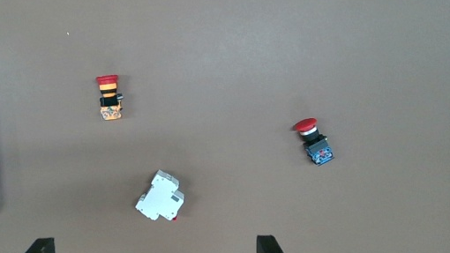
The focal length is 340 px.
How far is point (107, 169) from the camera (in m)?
0.633
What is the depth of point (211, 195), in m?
0.631
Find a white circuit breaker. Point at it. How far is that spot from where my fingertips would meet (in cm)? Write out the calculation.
Where the fingertips would meet: at (155, 242), depth ≈ 16.4 cm
White circuit breaker: at (163, 198), depth ≈ 59.8 cm
Forward = object depth − fingertip depth = 59.8 − 16.4 = 43.4 cm
Right of the fingertips ≈ -1.5 cm
Down from the fingertips ≈ 8.1 cm
Straight-line distance = √(forward² + right² + down²) = √(43.4² + (-1.5)² + 8.1²) = 44.2 cm
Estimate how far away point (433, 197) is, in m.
0.614
